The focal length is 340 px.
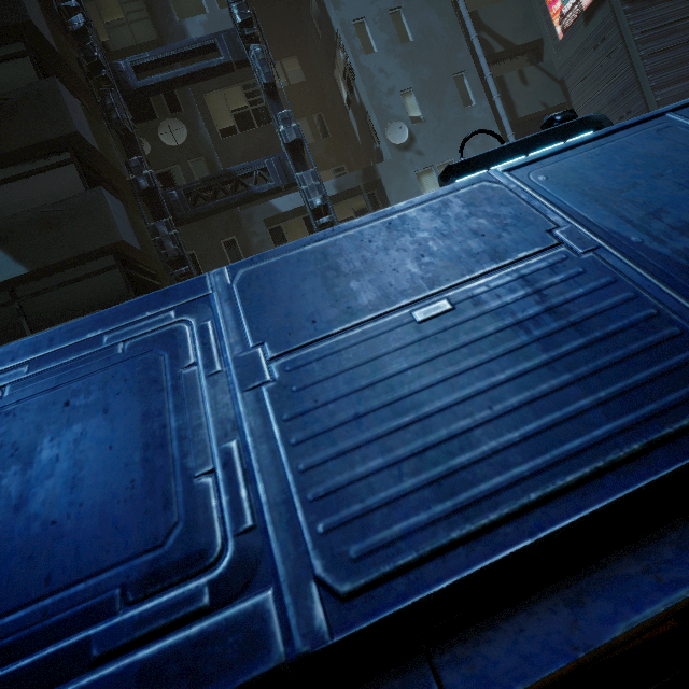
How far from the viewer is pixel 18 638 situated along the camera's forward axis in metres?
0.57

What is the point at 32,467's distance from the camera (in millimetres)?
741

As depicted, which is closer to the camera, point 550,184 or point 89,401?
point 89,401

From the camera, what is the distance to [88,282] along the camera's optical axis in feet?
30.3

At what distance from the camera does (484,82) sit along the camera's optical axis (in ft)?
49.4

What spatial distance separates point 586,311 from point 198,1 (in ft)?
58.3

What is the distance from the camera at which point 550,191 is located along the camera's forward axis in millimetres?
1040

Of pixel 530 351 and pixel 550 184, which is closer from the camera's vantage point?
pixel 530 351

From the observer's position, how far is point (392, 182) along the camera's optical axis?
13.0m

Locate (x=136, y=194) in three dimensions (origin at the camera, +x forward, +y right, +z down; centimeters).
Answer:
(991, -599, -432)

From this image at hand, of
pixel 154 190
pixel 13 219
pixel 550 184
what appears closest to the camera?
pixel 550 184

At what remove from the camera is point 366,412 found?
0.71 m

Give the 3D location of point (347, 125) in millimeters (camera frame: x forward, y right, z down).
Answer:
(16016, 125, -10185)

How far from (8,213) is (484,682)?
1302cm

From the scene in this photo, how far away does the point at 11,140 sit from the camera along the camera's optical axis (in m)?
8.73

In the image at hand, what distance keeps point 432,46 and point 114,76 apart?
1115cm

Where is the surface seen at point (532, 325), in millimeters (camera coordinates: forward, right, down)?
(780, 425, -43)

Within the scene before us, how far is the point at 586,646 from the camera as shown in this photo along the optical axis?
0.47 m

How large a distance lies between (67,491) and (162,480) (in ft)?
0.66

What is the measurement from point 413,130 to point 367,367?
15000 millimetres

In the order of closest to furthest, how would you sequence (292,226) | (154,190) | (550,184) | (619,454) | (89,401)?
(619,454), (89,401), (550,184), (154,190), (292,226)

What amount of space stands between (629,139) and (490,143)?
15.0 meters

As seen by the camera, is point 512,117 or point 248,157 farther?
point 512,117
